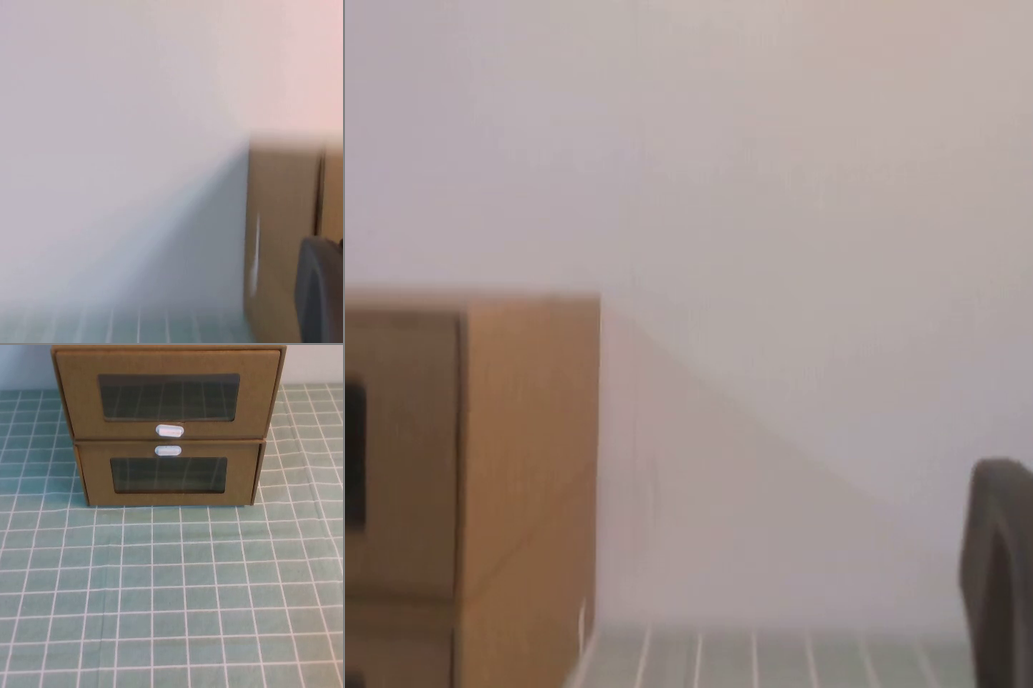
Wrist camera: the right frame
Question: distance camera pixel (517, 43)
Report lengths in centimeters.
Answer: About 75.0 cm.

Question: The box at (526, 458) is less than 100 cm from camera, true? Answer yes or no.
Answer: yes

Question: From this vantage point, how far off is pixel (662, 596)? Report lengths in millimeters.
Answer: About 803 mm.

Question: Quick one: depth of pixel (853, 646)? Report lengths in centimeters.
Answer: It's roughly 74.7 cm from the lens.

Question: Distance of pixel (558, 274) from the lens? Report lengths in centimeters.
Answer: Its depth is about 77.7 cm.

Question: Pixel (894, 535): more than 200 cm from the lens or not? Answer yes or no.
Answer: no

